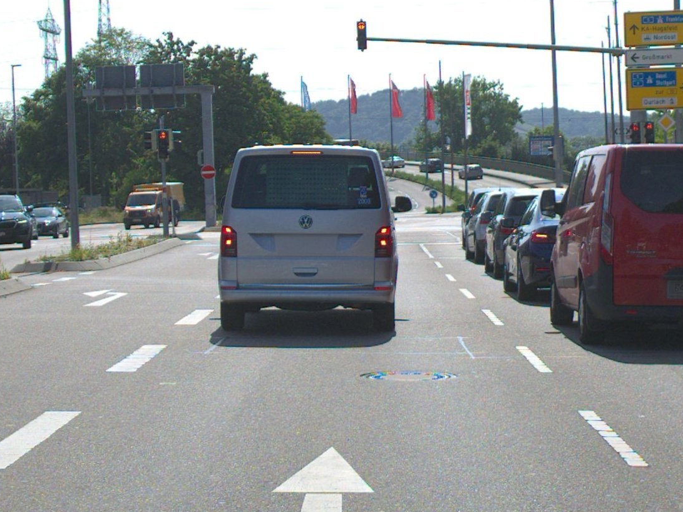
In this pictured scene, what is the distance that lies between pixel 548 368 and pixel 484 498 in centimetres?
755

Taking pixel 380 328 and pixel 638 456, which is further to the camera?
pixel 380 328

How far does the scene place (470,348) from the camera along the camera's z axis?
20068 millimetres

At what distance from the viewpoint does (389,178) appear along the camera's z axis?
70.9ft

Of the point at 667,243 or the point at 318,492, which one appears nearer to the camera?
the point at 318,492

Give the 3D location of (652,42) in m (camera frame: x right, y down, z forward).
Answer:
(8.96, -6.13, 61.72)

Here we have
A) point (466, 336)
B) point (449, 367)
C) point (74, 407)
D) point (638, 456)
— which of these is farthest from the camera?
point (466, 336)

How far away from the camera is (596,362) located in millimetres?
18651

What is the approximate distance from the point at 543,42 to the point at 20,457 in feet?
168

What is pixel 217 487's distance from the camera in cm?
1094

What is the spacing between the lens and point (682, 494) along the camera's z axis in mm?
10597

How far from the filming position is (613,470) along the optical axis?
11.5m

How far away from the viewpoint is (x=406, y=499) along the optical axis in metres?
10.5

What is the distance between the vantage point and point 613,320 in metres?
20.8

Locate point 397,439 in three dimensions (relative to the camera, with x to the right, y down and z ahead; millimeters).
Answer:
(342, 1102, 12976)

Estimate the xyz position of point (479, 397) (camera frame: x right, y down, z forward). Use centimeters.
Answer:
(100, 101, 1551)

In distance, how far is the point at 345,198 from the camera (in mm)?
21757

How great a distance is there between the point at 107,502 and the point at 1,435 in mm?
2871

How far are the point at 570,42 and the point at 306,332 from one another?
41.0m

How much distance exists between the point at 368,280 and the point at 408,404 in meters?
6.63

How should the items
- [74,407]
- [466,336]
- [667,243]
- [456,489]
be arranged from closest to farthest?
[456,489]
[74,407]
[667,243]
[466,336]

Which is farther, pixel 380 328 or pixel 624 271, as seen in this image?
pixel 380 328

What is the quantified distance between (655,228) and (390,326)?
11.3 ft
